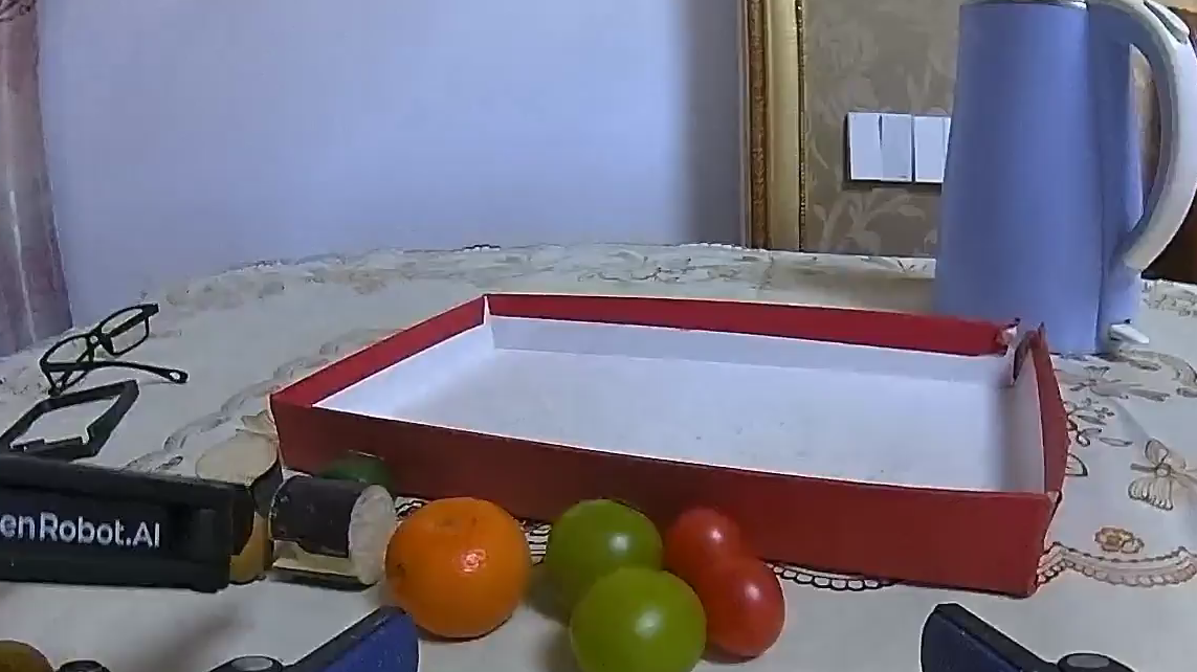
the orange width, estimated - 42mm.
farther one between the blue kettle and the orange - The blue kettle.
